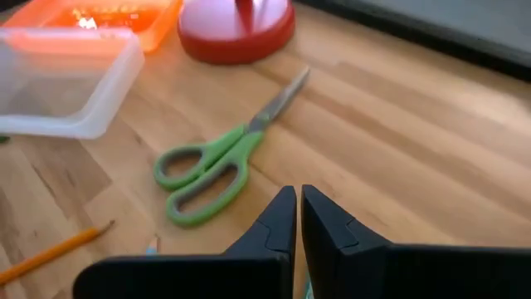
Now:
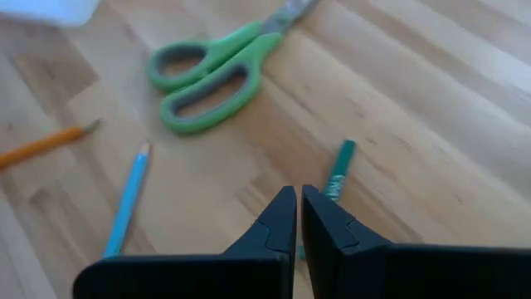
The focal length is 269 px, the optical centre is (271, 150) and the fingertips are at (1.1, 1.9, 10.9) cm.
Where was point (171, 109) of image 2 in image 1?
[175, 205]
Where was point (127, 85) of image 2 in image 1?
[137, 186]
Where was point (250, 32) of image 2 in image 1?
[237, 133]
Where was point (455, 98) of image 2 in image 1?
[415, 173]
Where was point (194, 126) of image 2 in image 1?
[195, 219]
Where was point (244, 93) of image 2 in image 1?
[235, 186]
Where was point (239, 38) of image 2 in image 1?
[229, 138]
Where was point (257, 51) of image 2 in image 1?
[244, 148]
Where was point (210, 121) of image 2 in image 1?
[208, 213]
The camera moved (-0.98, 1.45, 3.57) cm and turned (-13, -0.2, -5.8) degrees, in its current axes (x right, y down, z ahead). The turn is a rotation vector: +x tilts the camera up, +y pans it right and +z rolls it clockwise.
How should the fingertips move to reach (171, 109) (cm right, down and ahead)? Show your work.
In image 1: (175, 205)
Lens distortion: small
Corrected for the turn = (175, 205) rotated by (13, 0.2, 5.8) degrees = (176, 134)
Parallax in y = 134 - 109 = 25 px
Pixels from centre = 134 - 150 = -16 px
Depth = (focal length × move down - pixels from centre × move ahead) / parallax = (269 × 1.45 - (-16) × 3.57) / 25 = (390.05 - (-57.12)) / 25 = 447.17 / 25 = 17.9 cm
Right of the camera = (x - centre x) × depth / focal length = (171 - 271) × 17.9 / 269 = -6.7 cm
Down from the camera = (y - centre y) × depth / focal length = (109 - 150) × 17.9 / 269 = -2.7 cm
From the fingertips = (right, down, depth) - fingertips = (-6.7, -2.7, 17.9) - (1.1, 1.9, 10.9) = (-7.8, -4.6, 7.0) cm
If I closed now, would that point be between the fingertips? no
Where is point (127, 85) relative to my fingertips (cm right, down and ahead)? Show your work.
In image 1: (137, 186)
Lens distortion: small
Corrected for the turn = (137, 186) rotated by (13, 0.2, 5.8) degrees = (138, 111)
Parallax in y = 111 - 85 = 26 px
Pixels from centre = 111 - 150 = -39 px
Depth = (focal length × move down - pixels from centre × move ahead) / parallax = (269 × 1.45 - (-39) × 3.57) / 26 = (390.05 - (-139.23)) / 26 = 529.28 / 26 = 20.4 cm
Right of the camera ≈ -11.1 cm
Down from the camera ≈ -5.0 cm
From the fingertips = (right, down, depth) - fingertips = (-11.1, -5.0, 20.4) - (1.1, 1.9, 10.9) = (-12.2, -6.9, 9.5) cm
If I closed now, would that point be between the fingertips? no
